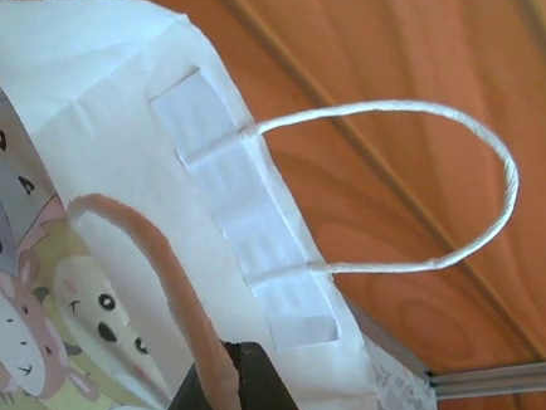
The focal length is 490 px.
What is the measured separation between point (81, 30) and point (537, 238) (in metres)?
0.646

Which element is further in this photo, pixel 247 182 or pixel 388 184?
pixel 388 184

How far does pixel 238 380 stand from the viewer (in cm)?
7.4

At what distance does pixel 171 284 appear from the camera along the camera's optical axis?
79 mm

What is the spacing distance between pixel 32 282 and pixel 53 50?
3.80 inches

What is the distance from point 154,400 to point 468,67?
452 mm

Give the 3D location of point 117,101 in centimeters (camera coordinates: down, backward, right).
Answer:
(-5.3, -24.2, -7.9)

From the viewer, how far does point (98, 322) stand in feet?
0.457

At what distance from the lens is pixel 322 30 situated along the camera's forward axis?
18.43 inches

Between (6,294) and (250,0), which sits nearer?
(6,294)

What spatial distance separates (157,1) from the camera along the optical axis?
1.491 feet

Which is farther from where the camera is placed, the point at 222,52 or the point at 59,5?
the point at 222,52

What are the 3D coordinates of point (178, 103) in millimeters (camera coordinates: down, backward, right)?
(-50, -239, -47)

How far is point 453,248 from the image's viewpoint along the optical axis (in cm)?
70.7

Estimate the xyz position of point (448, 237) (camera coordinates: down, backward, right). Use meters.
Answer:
(0.043, -0.688, 0.235)

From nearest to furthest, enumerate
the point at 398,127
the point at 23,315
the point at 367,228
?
1. the point at 23,315
2. the point at 398,127
3. the point at 367,228

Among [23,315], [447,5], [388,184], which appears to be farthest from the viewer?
[388,184]

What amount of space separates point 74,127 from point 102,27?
0.072 m

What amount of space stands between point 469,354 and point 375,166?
52.1 centimetres

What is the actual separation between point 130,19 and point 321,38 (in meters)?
0.310

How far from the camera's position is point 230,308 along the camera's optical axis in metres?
0.265

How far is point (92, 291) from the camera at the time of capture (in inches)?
5.35

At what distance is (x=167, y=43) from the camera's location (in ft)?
0.725
